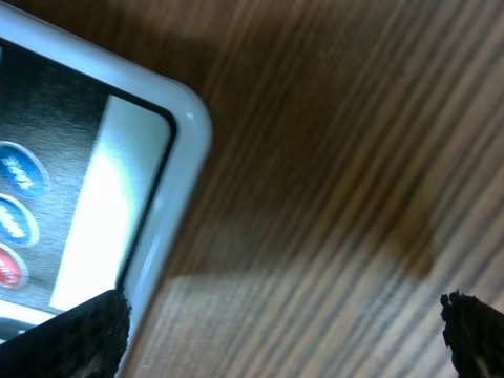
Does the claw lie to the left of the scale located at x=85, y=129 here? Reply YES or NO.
NO
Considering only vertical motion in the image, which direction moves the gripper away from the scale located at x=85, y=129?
down
